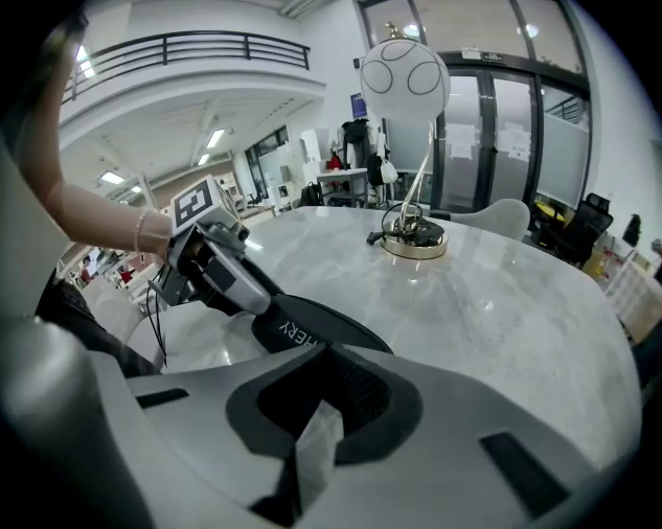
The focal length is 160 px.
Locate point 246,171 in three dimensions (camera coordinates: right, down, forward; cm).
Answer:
(-283.8, -311.8, 449.3)

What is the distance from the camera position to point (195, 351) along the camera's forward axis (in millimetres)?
175

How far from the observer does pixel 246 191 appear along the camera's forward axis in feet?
15.471

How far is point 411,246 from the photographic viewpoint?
26.8cm

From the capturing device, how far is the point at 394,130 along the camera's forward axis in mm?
2151

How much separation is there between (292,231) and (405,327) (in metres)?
0.418

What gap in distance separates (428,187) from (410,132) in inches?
39.52

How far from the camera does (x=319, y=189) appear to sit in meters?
2.244

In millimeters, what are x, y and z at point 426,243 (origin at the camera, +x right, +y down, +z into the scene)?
(176, -40, 264)

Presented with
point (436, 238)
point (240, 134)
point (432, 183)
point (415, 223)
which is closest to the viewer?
point (436, 238)

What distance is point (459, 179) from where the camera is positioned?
1.944m

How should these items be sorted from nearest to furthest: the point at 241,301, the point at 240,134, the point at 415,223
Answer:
the point at 241,301 < the point at 415,223 < the point at 240,134

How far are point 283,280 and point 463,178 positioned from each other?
3.071 m

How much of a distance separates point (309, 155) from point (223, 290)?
139.95 inches

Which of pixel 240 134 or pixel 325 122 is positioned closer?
pixel 325 122

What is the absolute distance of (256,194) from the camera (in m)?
4.796

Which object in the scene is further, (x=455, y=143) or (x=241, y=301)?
(x=455, y=143)

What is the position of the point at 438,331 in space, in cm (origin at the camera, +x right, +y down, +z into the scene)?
(12.8, 8.0, 15.7)

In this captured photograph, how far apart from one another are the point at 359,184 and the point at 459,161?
1702mm

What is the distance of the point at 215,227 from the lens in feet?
0.495

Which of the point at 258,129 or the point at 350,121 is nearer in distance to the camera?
the point at 350,121

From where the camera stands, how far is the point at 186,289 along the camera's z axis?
0.487ft

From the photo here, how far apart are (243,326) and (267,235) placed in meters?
0.348
